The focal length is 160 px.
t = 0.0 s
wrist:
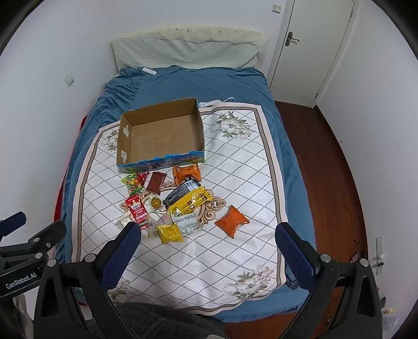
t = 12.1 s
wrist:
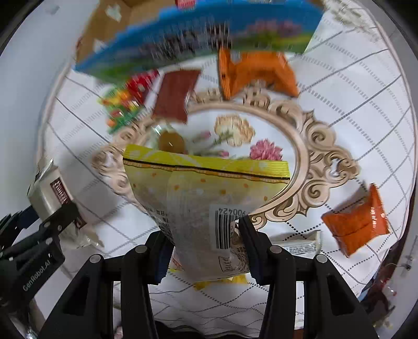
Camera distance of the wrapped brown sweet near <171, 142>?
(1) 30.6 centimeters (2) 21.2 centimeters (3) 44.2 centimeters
2
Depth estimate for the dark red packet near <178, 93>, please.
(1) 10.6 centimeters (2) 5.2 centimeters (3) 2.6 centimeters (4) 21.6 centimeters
4
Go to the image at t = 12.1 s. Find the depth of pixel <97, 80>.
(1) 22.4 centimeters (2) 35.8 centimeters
1
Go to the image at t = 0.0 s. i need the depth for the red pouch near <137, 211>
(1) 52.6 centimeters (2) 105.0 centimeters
1
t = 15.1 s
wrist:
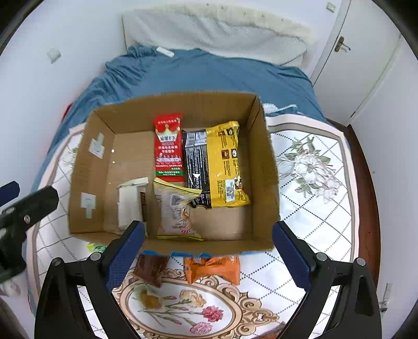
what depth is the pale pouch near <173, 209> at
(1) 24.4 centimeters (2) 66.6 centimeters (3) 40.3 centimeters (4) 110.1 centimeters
1
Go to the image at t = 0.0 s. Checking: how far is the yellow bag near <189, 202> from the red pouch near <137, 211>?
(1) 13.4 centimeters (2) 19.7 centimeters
2
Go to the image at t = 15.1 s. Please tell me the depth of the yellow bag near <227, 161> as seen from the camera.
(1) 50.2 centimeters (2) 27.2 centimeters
2
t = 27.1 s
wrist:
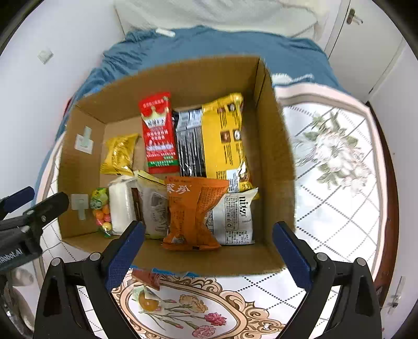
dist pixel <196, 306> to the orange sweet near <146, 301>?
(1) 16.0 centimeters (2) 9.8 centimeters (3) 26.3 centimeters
2
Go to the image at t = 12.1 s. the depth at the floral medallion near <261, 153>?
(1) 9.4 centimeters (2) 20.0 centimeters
2
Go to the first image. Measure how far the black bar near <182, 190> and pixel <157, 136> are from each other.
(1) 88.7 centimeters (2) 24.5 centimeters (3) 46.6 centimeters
2
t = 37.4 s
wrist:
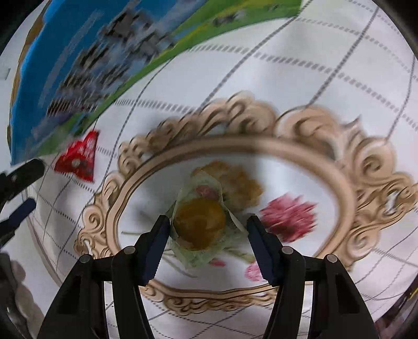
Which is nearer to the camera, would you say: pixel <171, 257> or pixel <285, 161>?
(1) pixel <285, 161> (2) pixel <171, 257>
1
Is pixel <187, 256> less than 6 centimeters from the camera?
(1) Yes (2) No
2
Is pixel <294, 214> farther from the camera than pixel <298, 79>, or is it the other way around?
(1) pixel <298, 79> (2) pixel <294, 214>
2
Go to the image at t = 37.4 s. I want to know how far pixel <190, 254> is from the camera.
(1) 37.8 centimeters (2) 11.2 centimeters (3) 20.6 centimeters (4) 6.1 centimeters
2
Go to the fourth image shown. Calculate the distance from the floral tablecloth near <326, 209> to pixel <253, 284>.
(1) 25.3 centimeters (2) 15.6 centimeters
2
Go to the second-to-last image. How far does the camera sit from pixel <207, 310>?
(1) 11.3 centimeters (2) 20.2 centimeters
2
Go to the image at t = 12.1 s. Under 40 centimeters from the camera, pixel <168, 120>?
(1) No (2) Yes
2
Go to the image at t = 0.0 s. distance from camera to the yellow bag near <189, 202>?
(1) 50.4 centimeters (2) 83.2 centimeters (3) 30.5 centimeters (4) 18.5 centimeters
1
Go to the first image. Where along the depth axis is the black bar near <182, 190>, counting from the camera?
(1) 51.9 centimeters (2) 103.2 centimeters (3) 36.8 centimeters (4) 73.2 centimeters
1
